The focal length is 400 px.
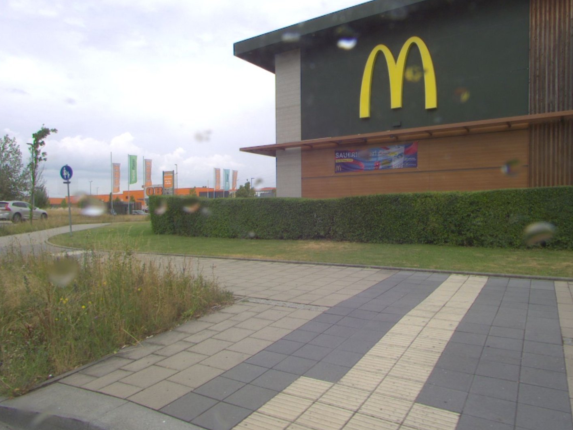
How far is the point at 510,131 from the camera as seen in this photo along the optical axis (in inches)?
576

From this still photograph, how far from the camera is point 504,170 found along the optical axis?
14.8 meters

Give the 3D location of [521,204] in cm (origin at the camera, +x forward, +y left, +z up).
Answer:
(923, -558, 23)

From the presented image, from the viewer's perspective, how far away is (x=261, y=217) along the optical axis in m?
13.8

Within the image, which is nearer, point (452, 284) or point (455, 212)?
point (452, 284)

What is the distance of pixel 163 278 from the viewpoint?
5.85 meters

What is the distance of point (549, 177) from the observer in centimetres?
1397

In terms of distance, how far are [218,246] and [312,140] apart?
9344 millimetres

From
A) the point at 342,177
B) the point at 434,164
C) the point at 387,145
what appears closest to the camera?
the point at 434,164

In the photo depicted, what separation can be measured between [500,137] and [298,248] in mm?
9466

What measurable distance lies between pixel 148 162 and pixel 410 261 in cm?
6393

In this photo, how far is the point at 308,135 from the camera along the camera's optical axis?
19.7m

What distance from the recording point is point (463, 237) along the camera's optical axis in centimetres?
1008

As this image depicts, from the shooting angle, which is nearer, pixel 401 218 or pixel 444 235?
pixel 444 235

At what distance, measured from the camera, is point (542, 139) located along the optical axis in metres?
14.0

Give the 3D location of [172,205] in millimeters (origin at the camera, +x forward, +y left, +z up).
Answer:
(16853, 4793, 381)

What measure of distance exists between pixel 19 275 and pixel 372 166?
47.9 feet

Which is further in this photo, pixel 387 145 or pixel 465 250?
pixel 387 145

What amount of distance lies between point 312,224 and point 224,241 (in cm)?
312

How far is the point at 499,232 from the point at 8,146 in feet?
215

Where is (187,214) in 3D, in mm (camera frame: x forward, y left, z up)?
(16287, 4012, 16)

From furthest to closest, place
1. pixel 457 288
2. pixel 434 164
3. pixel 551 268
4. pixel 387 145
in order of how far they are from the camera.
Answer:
pixel 387 145, pixel 434 164, pixel 551 268, pixel 457 288

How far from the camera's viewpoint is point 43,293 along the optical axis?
5689 millimetres
